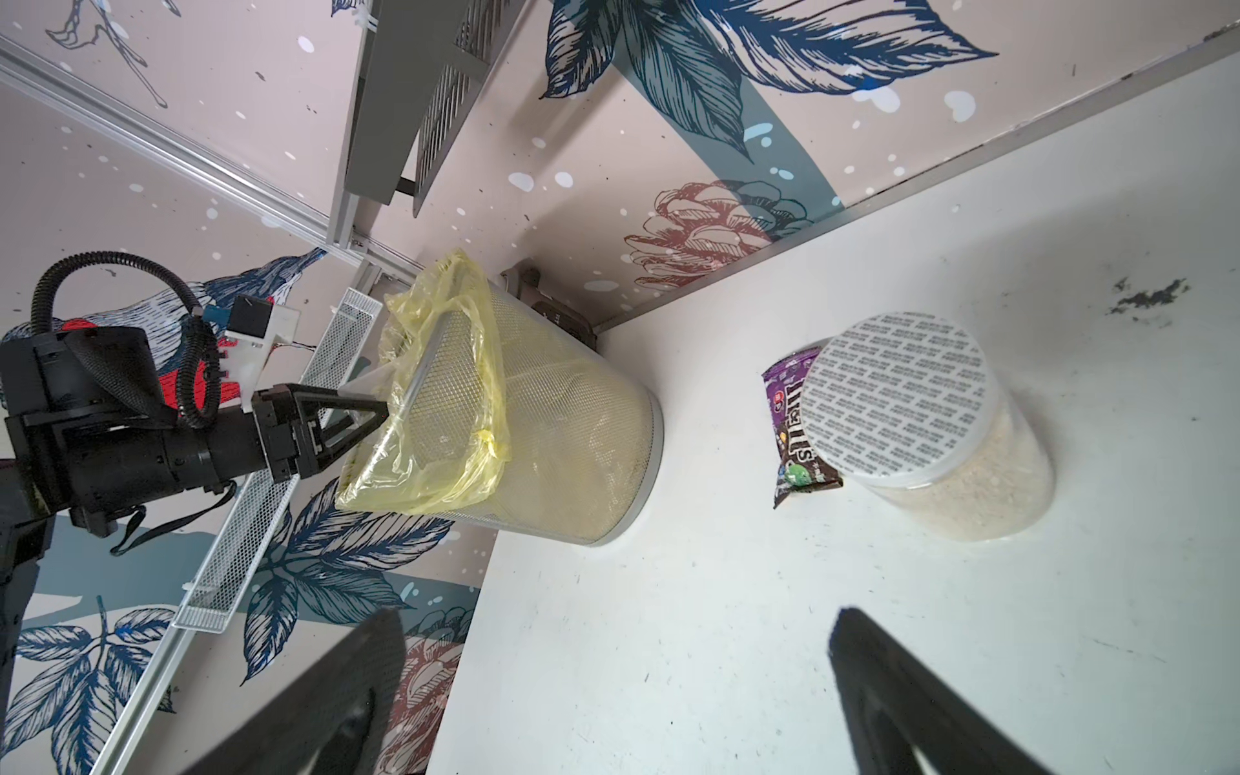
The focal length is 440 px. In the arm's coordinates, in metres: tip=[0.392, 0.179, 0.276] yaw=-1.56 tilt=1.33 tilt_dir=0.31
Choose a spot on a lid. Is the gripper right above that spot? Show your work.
Lid: pixel (901, 389)
Spot straight below the gripper: (1011, 729)
Error right in the picture ≈ 0.047 m, after correcting for the viewing angle (in raw pixels, the point is left of the landing spot)
Error up in the picture ≈ 0.110 m
Picture right, in the arm's axes = (cos(yaw), sin(yaw)) = (cos(-1.56), sin(-1.56)) = (0.011, -1.000)
Picture up, in the arm's axes = (-sin(yaw), cos(yaw)) = (1.000, 0.011)
Move = error right × picture right + error up × picture up = 0.047 × (0.011, -1.000) + 0.110 × (1.000, 0.011) = (0.111, -0.046) m
Goal = tip + move = (0.392, 0.179) + (0.111, -0.046) = (0.503, 0.133) m
Length of the move = √(0.111² + (-0.046)²) = 0.120 m
Lined up (within 0.02 m)? 0.120 ≥ 0.02, so no
